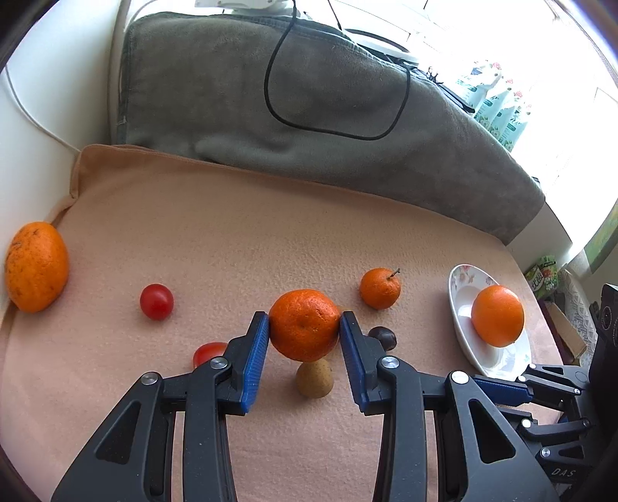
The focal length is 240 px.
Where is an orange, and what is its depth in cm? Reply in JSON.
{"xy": [303, 317], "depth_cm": 11.5}
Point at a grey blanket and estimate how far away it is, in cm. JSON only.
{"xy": [192, 84], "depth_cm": 18.7}
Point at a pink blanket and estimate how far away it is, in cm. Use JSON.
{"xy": [230, 239], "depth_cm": 20.6}
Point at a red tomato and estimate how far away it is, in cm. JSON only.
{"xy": [157, 299], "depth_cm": 13.3}
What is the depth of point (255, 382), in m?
0.079
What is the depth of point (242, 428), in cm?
11.2
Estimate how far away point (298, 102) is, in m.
0.211
